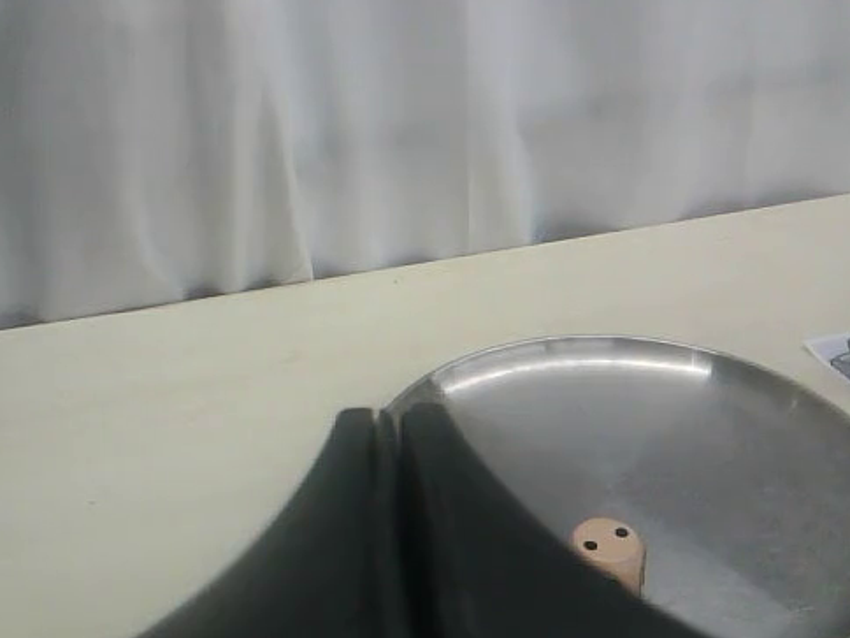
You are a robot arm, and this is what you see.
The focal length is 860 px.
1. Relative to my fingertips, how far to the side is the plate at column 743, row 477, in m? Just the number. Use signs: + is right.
+0.172
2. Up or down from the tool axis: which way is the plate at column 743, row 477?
down
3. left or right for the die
right
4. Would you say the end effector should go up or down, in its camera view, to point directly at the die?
down
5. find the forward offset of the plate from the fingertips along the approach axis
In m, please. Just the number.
0.265
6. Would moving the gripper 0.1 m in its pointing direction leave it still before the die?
Yep.
